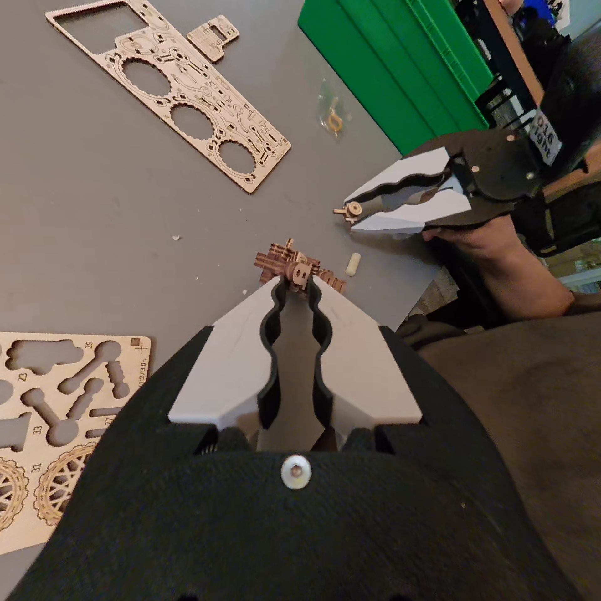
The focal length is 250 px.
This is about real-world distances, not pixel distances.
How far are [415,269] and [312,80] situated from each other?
0.27 m

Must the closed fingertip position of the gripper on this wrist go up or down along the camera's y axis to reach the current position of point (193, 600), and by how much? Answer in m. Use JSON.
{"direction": "down", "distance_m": 0.060}

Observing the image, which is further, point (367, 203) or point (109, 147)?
point (367, 203)

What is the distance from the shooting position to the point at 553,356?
22.8cm

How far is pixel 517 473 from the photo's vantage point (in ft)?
0.59

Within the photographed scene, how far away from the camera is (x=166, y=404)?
0.219 ft

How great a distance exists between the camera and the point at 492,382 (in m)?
0.23

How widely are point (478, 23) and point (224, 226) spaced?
5.675 feet

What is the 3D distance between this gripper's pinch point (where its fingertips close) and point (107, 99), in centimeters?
18.5

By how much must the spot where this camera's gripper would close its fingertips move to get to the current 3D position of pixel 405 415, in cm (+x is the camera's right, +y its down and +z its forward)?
(2.7, 4.4, -8.8)

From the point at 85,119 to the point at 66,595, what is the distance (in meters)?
0.23

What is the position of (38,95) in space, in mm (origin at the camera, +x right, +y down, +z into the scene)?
(-160, -126, 154)

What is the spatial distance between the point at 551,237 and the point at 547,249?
8.5cm

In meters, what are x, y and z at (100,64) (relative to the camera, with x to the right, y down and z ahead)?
(-0.140, -0.164, 0.176)

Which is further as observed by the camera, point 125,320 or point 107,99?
point 107,99

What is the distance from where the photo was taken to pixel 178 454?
56 mm

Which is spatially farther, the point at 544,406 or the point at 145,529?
the point at 544,406

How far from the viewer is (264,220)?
0.727ft

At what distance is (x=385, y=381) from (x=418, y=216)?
0.651 feet

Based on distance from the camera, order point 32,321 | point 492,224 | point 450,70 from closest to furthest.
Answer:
point 32,321 < point 492,224 < point 450,70

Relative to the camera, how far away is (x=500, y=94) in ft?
5.71

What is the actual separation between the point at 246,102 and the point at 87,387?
0.27m

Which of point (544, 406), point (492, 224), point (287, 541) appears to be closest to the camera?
point (287, 541)

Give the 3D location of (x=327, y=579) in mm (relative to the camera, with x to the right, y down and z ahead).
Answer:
(4, 42, 38)

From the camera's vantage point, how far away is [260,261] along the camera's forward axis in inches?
6.21

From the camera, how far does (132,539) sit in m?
0.04

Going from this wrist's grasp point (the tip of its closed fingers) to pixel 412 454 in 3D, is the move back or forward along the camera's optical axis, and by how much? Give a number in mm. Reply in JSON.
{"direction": "back", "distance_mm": 96}
